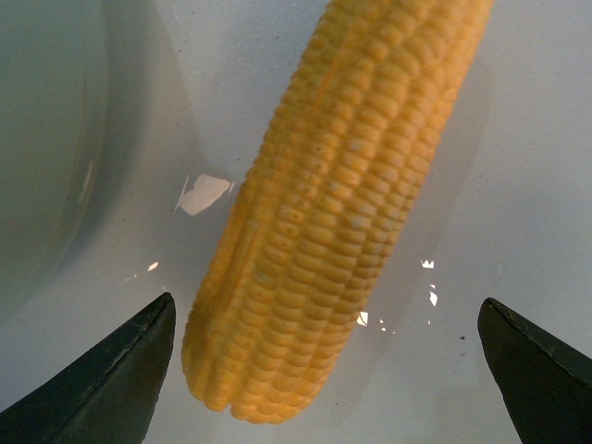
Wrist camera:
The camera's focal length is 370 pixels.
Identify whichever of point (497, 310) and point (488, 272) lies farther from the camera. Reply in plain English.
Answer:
Looks like point (488, 272).
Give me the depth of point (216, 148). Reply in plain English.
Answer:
147 millimetres, roughly.
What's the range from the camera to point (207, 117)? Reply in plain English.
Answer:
Somewhere near 146 millimetres.
